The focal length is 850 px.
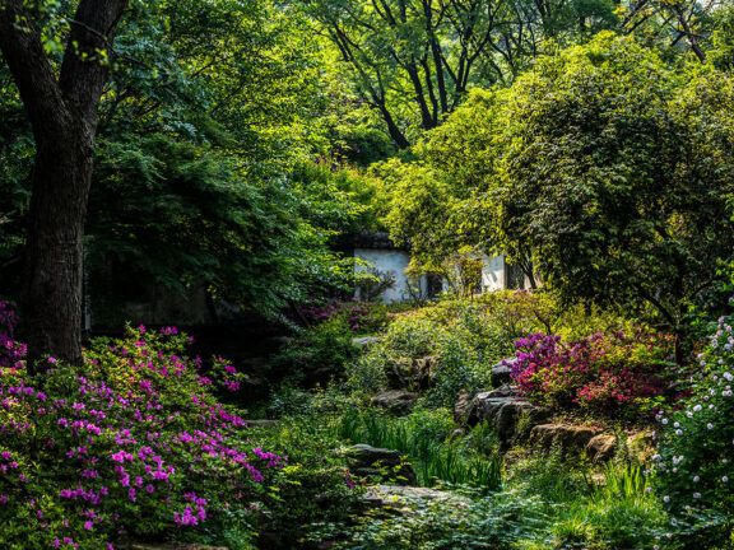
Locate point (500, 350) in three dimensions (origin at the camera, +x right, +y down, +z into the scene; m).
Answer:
(2.20, 1.25, 13.88)

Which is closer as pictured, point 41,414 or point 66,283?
point 41,414

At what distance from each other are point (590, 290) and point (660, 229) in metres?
1.04

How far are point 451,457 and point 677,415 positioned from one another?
3.01 metres

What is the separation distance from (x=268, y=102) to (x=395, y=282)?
9988 mm

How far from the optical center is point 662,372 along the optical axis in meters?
9.28

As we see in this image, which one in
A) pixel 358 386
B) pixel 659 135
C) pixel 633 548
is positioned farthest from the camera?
pixel 358 386

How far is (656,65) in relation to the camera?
10.5 m

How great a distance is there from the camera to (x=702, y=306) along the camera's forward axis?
27.8 ft

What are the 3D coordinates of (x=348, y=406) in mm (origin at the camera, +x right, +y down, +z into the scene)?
(-269, 1943, 12489)

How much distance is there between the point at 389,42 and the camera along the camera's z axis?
87.1ft

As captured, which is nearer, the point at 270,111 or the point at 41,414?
the point at 41,414

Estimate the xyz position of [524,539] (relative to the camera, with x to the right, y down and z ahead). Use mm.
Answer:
(1119, 1881, 5968)

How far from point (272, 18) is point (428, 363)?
23.5ft

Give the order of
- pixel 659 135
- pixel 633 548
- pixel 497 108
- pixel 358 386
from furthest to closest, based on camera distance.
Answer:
pixel 497 108
pixel 358 386
pixel 659 135
pixel 633 548

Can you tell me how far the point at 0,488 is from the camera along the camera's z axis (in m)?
5.15

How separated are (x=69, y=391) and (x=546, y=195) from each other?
562cm

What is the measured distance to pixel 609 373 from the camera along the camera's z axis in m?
9.58

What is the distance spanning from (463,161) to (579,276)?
9321mm

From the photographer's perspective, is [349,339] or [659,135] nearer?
[659,135]

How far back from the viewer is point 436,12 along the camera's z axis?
28.1 metres

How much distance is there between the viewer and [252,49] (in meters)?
14.5

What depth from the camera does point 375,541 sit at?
18.6ft
